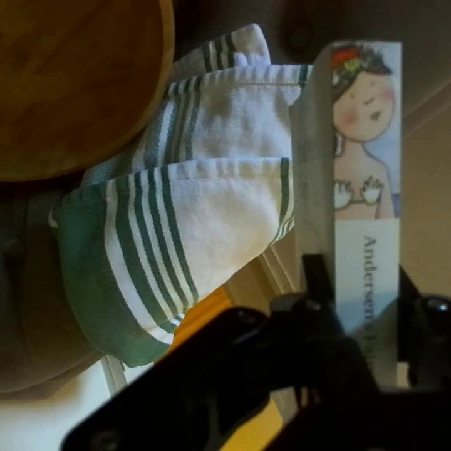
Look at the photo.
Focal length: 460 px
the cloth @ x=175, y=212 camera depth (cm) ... 35.4
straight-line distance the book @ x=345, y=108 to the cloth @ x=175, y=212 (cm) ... 24.7
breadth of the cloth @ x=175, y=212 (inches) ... 5.8
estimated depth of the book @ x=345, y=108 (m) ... 0.125
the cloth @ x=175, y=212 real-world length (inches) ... 11.1
